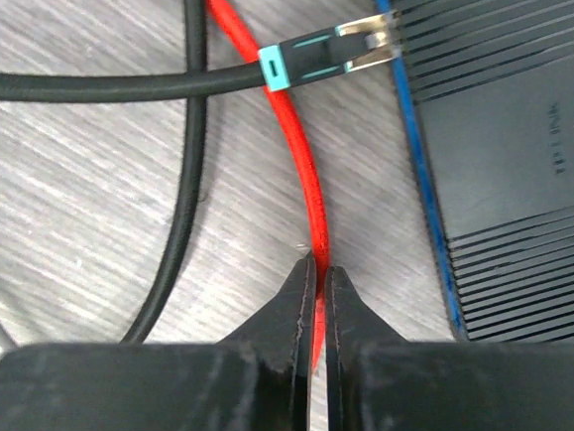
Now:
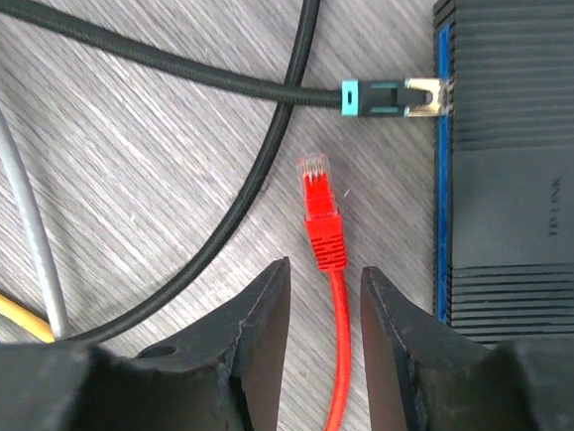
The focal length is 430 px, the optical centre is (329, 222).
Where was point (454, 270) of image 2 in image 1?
[450, 242]
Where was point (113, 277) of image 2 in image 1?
[83, 329]
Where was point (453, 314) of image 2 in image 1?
[461, 290]
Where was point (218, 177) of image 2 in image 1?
[156, 195]
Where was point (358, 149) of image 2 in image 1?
[306, 120]
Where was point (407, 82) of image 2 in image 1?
[340, 28]
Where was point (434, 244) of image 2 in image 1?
[423, 206]
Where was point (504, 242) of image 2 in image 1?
[502, 196]
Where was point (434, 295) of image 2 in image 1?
[436, 263]
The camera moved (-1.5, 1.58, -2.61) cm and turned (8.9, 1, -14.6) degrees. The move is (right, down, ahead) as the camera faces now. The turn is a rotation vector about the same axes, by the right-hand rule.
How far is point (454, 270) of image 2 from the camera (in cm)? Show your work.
Same point in image 1: (450, 242)
Lens distortion: small
Without the rotation = (450, 242) rotated by (-8.9, -1, 14.6) degrees = (427, 339)
Parallax in y = 339 - 270 = 69 px
Pixels from centre = 339 - 222 = 117 px
Depth = (focal length * move down - pixels from centre * move ahead) / parallax = (430 * 1.58 - 117 * (-2.61)) / 69 = (679.4 - (-305.37)) / 69 = 984.77 / 69 = 14.3 cm
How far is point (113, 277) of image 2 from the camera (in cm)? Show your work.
Same point in image 1: (83, 329)
Lens distortion: small
Without the rotation = (83, 329) rotated by (-8.9, -1, 14.6) degrees = (34, 332)
Parallax in x = 34 - 113 = -79 px
Pixels from centre = 34 - 329 = -295 px
Depth = (focal length * move right - pixels from centre * move ahead) / parallax = (430 * (-1.5) - (-295) * (-2.61)) / (-79) = (-645 - 769.95) / (-79) = -1414.95 / (-79) = 17.9 cm
